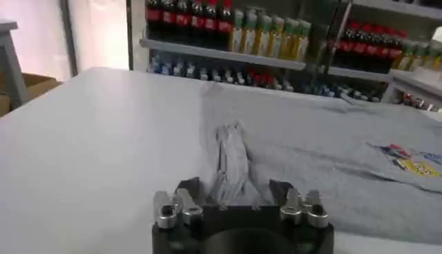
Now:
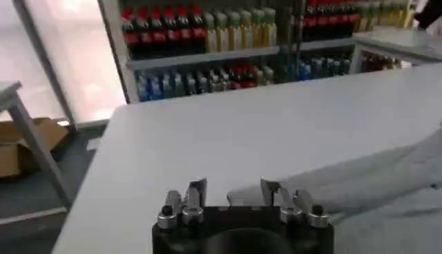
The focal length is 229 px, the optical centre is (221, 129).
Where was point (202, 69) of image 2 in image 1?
[218, 68]
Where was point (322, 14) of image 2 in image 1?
[360, 41]
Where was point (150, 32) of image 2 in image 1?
[173, 12]
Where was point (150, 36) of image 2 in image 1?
[172, 17]
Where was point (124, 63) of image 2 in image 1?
[138, 39]
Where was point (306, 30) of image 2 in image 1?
[340, 54]
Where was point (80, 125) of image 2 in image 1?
hidden
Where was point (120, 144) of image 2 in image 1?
[65, 103]
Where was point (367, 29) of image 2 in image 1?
[408, 69]
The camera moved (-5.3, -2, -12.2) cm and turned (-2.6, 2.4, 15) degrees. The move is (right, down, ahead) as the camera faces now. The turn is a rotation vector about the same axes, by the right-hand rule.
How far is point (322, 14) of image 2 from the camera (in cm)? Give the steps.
Same point in image 1: (360, 41)
Lens distortion: small
Corrected for the turn = (360, 41) rotated by (2.6, -2.4, -15) degrees = (322, -1)
Parallax in y = -1 − 14 = -15 px
Pixels from centre = -1 − 129 = -130 px
Depth = (focal length × move down − pixels from centre × move ahead) / parallax = (229 × (-2) − (-130) × (-12.2)) / (-15) = (-458 − 1586) / (-15) = -2044 / (-15) = 136.3 cm
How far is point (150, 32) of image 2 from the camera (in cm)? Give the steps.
Same point in image 1: (173, 12)
Lens distortion: small
Corrected for the turn = (173, 12) rotated by (2.6, -2.4, -15) degrees = (131, 16)
Parallax in x = 131 − 150 = -19 px
Pixels from centre = 131 − 221 = -90 px
Depth = (focal length × move right − pixels from centre × move ahead) / parallax = (229 × (-5.3) − (-90) × (-12.2)) / (-19) = (-1213.7 − 1098) / (-19) = -2311.7 / (-19) = 121.7 cm
